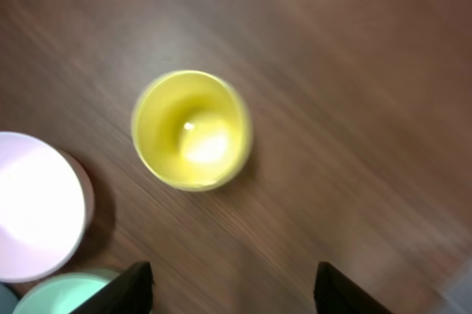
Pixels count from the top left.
which way does the yellow cup seen at (190, 121) need to move to get to the pale pink bowl seen at (15, 192)? left or right?
[A] right [B] left
=> [B]
To head to the pale pink bowl seen at (15, 192), should the yellow cup seen at (190, 121) move down or up in the image?
[A] down [B] up
=> [A]
Does the yellow cup seen at (190, 121) measure narrower than 20 cm?
[A] No [B] Yes
=> [B]
